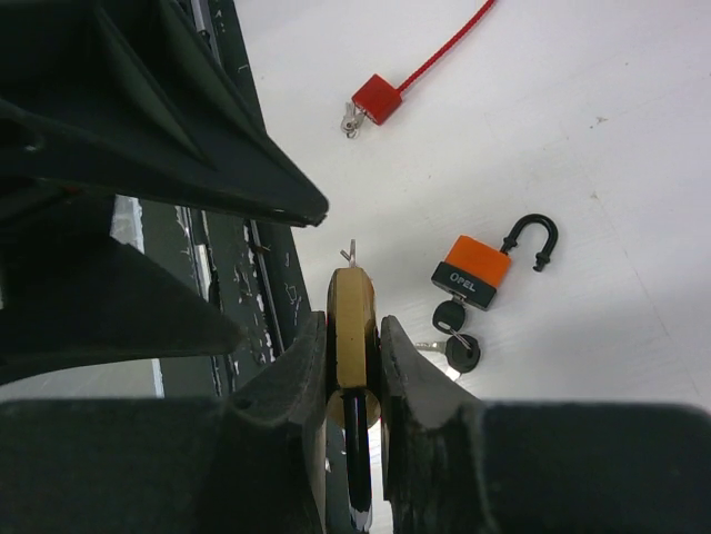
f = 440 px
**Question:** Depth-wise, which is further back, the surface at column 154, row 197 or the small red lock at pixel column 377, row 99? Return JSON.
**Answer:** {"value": "small red lock at pixel column 377, row 99"}

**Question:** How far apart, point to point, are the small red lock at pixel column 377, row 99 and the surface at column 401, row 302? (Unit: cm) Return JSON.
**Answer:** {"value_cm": 17.6}

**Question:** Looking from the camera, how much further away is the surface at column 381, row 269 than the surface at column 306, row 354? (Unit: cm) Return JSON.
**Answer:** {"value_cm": 25.4}

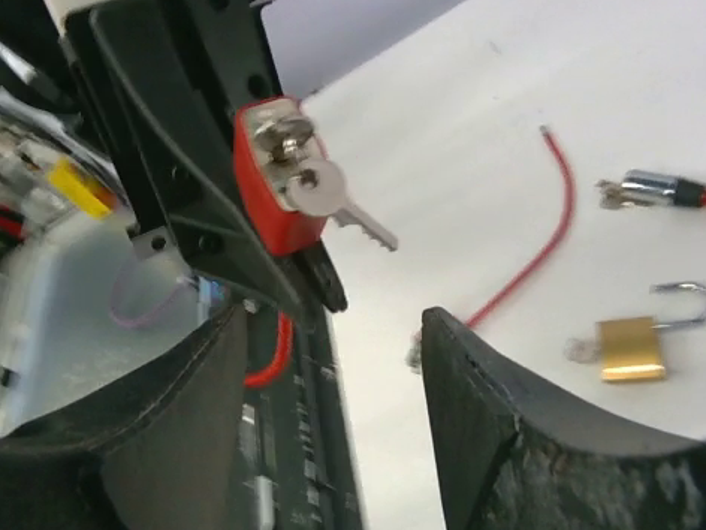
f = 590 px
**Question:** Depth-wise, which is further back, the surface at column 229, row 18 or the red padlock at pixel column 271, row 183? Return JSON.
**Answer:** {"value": "surface at column 229, row 18"}

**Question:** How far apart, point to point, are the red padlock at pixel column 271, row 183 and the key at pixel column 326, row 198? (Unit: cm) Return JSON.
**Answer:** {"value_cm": 1.5}

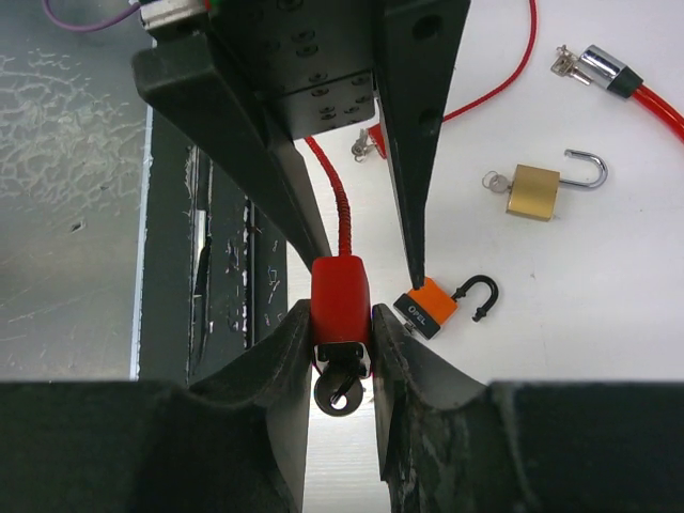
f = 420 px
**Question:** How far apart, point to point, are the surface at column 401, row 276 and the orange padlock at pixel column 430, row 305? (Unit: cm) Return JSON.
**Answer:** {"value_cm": 4.5}

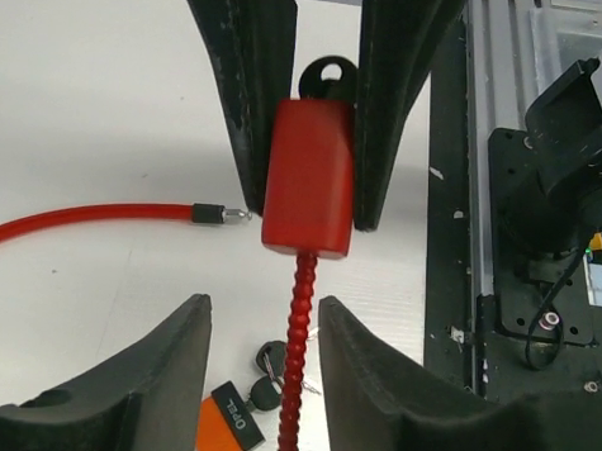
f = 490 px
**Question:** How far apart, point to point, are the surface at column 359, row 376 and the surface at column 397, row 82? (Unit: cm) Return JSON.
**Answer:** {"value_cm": 5.4}

